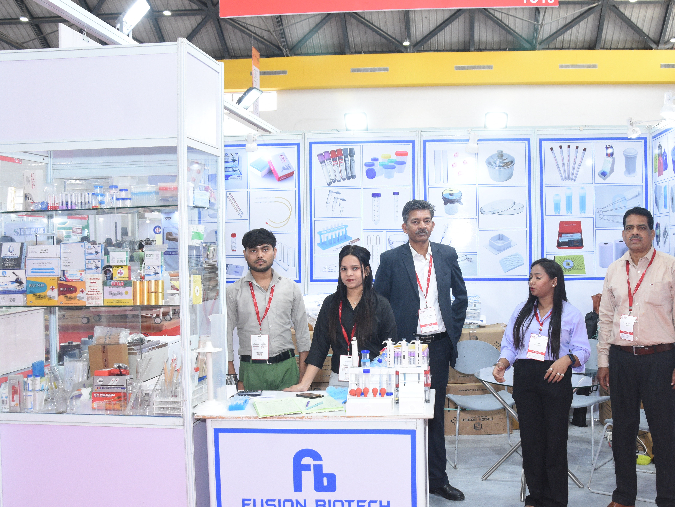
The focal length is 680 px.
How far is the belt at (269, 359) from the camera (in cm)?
385.0
